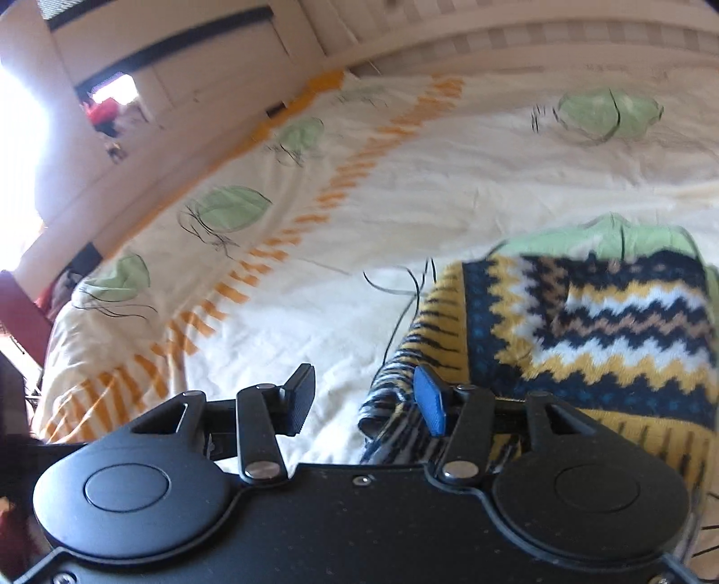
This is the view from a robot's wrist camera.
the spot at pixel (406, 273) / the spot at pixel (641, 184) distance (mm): 285
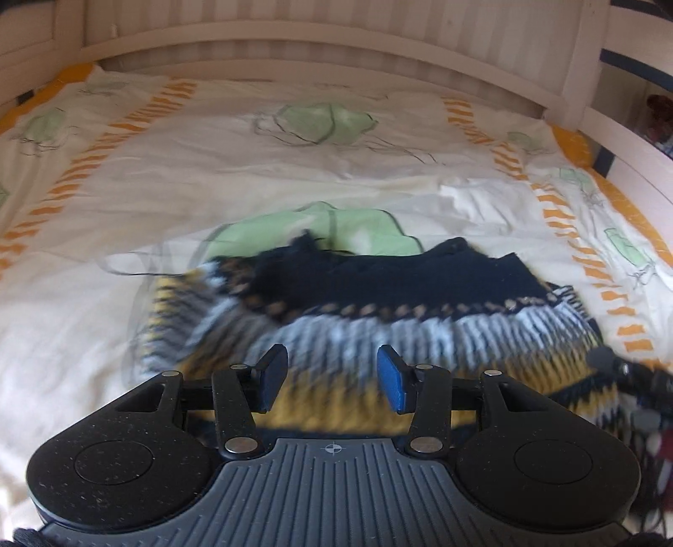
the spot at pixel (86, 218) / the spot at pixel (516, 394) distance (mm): 438
